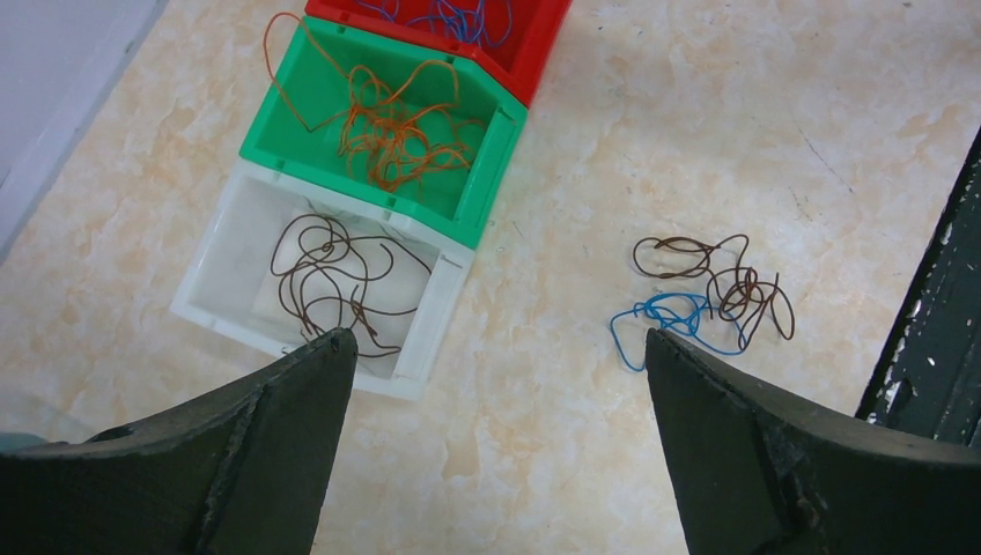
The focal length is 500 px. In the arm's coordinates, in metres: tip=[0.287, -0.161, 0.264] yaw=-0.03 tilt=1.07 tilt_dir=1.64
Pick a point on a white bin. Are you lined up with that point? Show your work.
White bin: at (226, 300)
Spot straight below the gripper: (553, 363)
Offset right in the image ≈ -0.247 m
Offset up in the image ≈ 0.046 m
Image right, in the arm's axes = (cos(yaw), sin(yaw)) = (cos(-0.03), sin(-0.03)) = (1.000, -0.030)
Image up, in the arm's axes = (-sin(yaw), cos(yaw)) = (0.030, 1.000)
Move = offset right · image right + offset up · image up = -0.247 · (1.000, -0.030) + 0.046 · (0.030, 1.000) = (-0.246, 0.053) m
Target = tip + move = (0.287, -0.161) + (-0.246, 0.053) = (0.041, -0.108) m
Length of the move = √((-0.246)² + 0.053²) = 0.252 m
Lined up (within 0.02 m)? 0.252 ≥ 0.02, so no
